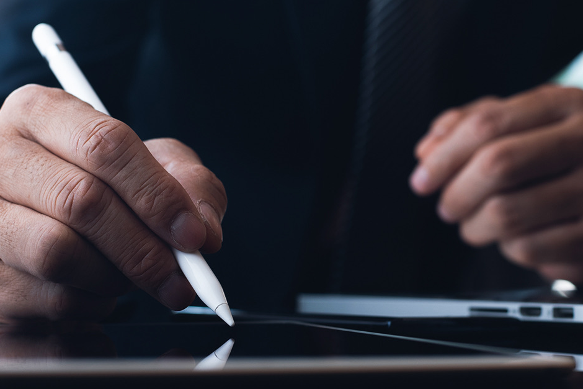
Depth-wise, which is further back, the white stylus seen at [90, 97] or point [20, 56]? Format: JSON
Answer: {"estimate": "point [20, 56]"}
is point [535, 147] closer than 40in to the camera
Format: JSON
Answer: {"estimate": true}
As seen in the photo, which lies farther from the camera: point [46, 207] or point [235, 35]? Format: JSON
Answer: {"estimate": "point [235, 35]"}
